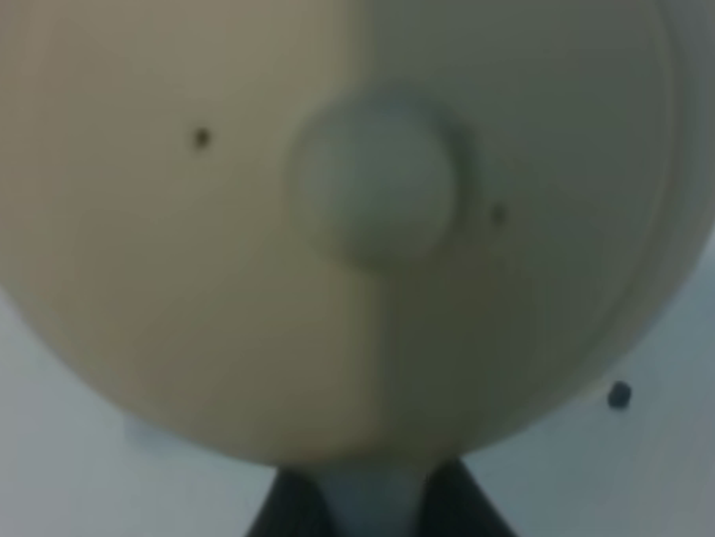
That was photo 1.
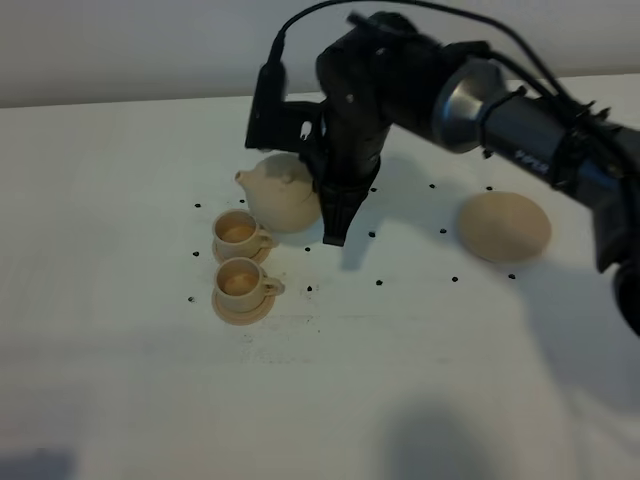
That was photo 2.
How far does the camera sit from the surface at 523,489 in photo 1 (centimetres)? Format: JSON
{"result_cm": 25.0}
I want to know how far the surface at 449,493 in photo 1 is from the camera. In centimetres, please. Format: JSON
{"result_cm": 10.5}
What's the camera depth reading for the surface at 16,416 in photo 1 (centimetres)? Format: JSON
{"result_cm": 20.7}
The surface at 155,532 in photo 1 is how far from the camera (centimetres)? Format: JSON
{"result_cm": 22.1}
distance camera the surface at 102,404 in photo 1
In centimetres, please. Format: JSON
{"result_cm": 21.2}
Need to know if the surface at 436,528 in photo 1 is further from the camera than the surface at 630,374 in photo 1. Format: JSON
{"result": false}
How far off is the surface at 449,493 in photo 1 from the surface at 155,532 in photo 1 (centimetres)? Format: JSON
{"result_cm": 13.4}
